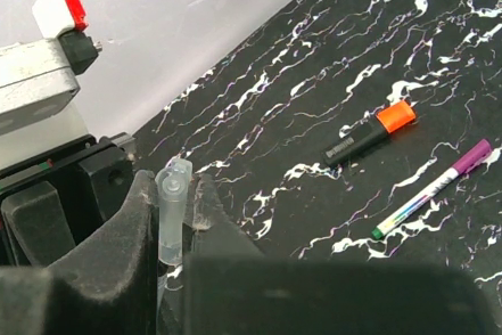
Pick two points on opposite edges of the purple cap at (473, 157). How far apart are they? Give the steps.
True span ≈ 3.9 cm
Edge pixels: (457, 171), (489, 145)
Apparent span = √((489 − 457)² + (171 − 145)²) = 41 px
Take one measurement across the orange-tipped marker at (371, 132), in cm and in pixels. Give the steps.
True span ≈ 10.7 cm
Edge pixels: (327, 164), (409, 107)
Apparent span = √((409 − 327)² + (164 − 107)²) = 100 px
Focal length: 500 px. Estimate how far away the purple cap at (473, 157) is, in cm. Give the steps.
Distance = focal length × true span ÷ apparent span = 500 × 3.9 ÷ 41 = 47.6 cm
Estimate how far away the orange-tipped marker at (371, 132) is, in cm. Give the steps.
Distance = focal length × true span ÷ apparent span = 500 × 10.7 ÷ 100 = 53.5 cm
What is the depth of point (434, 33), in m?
0.586
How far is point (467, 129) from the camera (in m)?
0.497
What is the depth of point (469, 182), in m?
0.465
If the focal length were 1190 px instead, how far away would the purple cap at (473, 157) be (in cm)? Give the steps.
Distance = focal length × true span ÷ apparent span = 1190 × 3.9 ÷ 41 = 113.2 cm
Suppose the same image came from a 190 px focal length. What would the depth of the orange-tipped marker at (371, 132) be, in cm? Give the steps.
Distance = focal length × true span ÷ apparent span = 190 × 10.7 ÷ 100 = 20.3 cm
